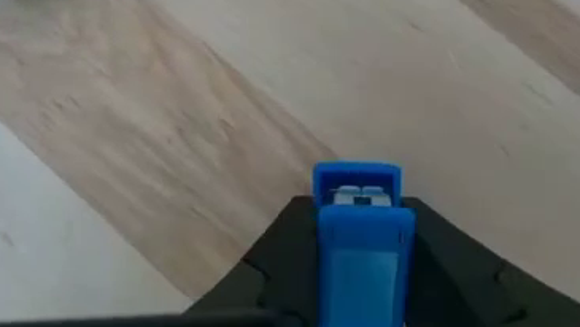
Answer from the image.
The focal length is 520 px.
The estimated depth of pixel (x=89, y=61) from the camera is 12 cm.
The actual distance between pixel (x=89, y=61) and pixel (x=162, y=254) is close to 5 cm.
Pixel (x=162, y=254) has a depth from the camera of 12 cm.
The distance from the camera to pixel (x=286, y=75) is 12 cm.
